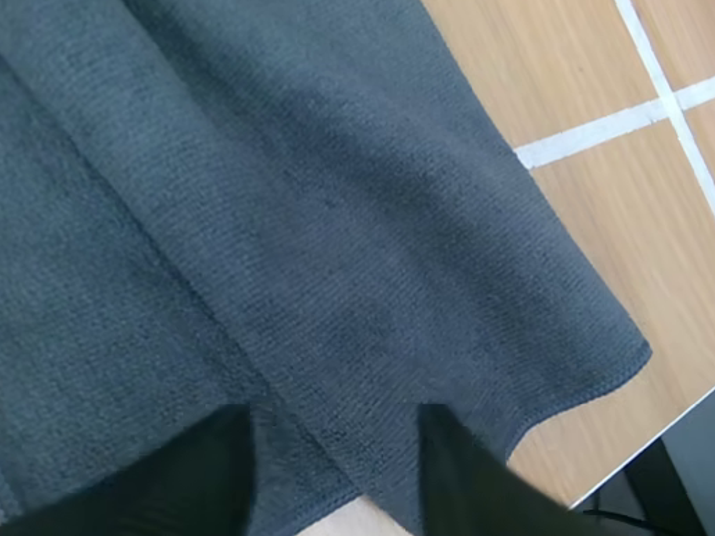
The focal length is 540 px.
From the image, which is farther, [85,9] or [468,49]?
[468,49]

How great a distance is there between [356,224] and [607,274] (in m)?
0.14

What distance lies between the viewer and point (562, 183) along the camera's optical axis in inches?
10.02

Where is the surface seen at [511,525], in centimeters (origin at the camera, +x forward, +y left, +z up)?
(6.1, -1.8, -3.0)

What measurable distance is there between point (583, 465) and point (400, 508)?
9.9 cm

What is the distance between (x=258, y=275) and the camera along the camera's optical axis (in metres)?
0.17

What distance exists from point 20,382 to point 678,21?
1.222ft

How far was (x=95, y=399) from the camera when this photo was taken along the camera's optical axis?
0.553 feet

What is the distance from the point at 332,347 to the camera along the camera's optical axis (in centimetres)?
17.5

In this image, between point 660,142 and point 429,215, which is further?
point 660,142

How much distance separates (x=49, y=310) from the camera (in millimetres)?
168

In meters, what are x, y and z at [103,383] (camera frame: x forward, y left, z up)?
(0.170, 0.078, -0.036)

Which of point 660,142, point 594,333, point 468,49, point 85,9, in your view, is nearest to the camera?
point 85,9

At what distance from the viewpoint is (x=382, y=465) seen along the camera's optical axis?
17.4 centimetres

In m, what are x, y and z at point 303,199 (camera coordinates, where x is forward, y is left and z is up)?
(0.194, 0.019, 0.024)

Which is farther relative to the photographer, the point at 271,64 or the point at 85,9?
the point at 271,64

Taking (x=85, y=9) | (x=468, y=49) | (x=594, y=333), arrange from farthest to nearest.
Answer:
(x=468, y=49), (x=594, y=333), (x=85, y=9)

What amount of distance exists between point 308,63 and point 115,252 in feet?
0.30

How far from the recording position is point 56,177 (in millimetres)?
173

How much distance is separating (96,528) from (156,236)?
117 mm

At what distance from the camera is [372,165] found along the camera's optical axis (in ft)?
0.63

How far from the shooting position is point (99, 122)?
0.16 metres

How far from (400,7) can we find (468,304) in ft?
0.42
